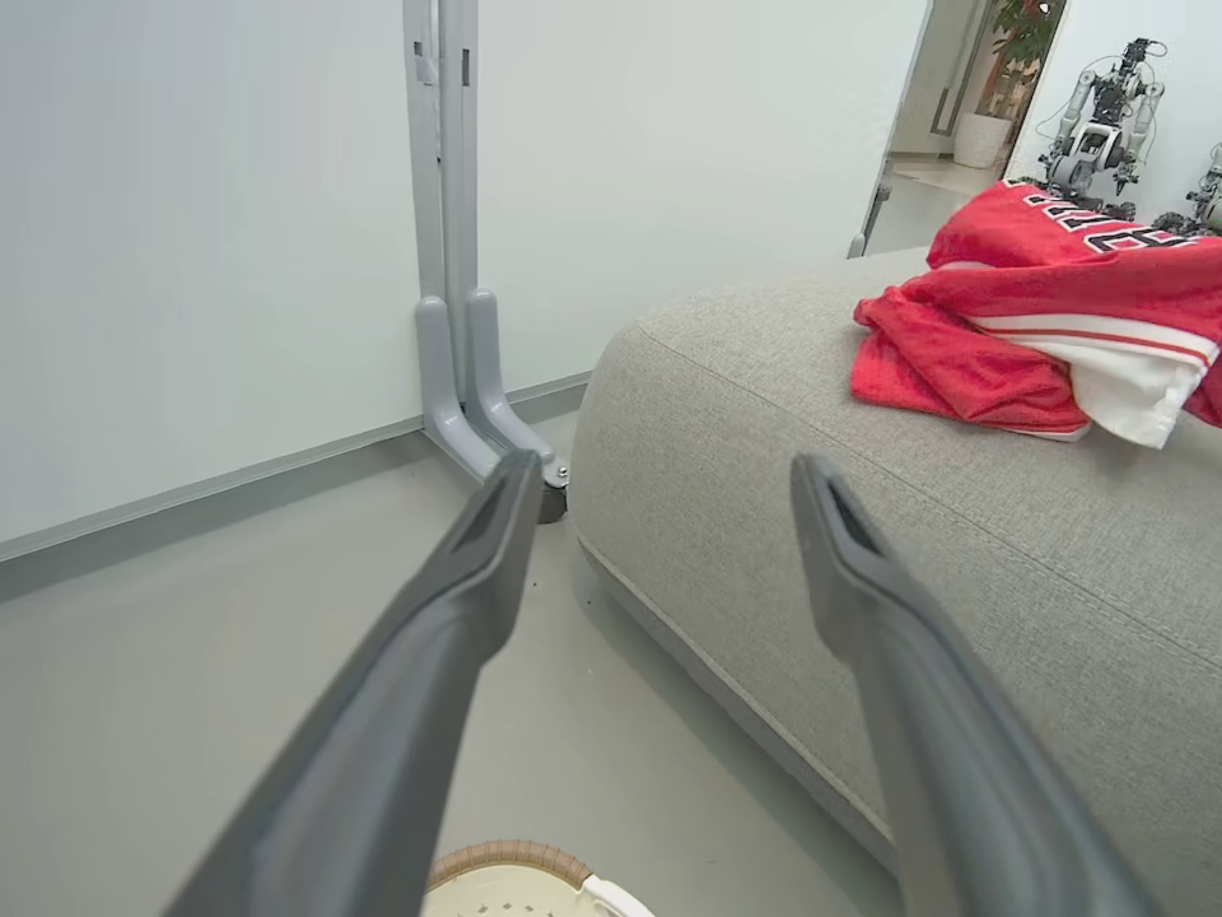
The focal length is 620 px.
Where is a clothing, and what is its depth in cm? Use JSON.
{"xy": [1080, 320], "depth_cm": 34.5}
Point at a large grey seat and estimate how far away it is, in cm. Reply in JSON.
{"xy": [1158, 587], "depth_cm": 30.1}
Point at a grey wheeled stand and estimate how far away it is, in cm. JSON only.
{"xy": [474, 424], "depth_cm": 83.0}
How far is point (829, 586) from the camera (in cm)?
8.6
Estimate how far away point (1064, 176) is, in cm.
307.3
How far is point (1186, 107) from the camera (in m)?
2.94
